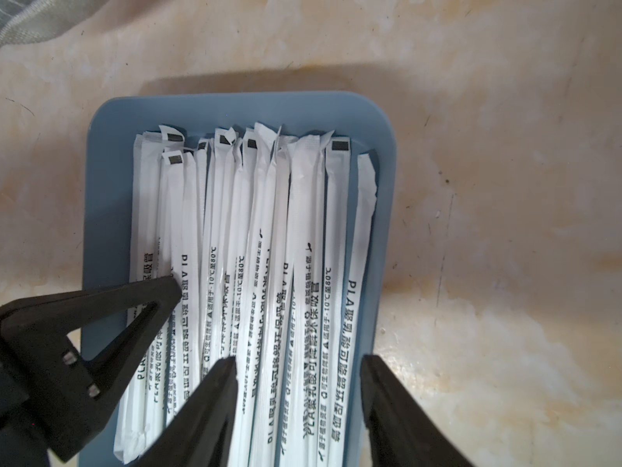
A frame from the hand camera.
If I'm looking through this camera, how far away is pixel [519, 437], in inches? 6 in.
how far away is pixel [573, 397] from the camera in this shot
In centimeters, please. 14 cm.
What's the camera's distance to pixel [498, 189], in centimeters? 14 cm.
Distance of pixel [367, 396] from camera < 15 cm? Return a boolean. True
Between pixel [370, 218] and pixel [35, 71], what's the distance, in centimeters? 33 cm.
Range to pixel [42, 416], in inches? 5 in.
